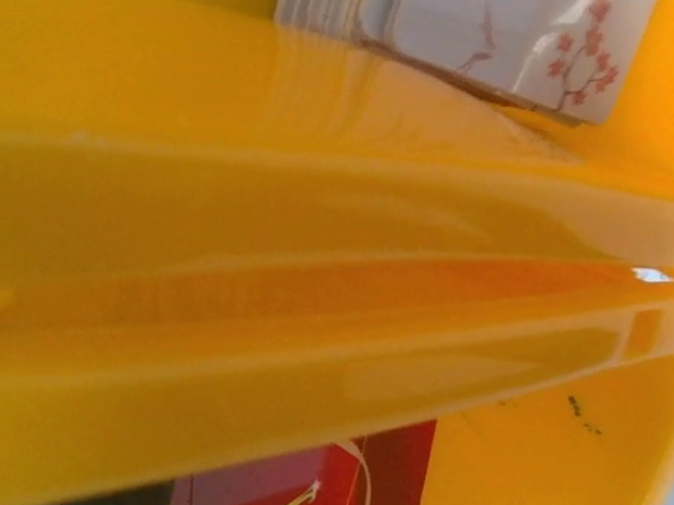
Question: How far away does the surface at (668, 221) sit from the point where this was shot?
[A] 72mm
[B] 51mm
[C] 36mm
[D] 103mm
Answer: A

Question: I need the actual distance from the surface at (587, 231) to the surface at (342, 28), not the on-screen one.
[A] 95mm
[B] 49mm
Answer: B

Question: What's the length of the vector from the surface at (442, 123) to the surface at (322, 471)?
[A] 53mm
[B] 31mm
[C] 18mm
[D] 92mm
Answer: D

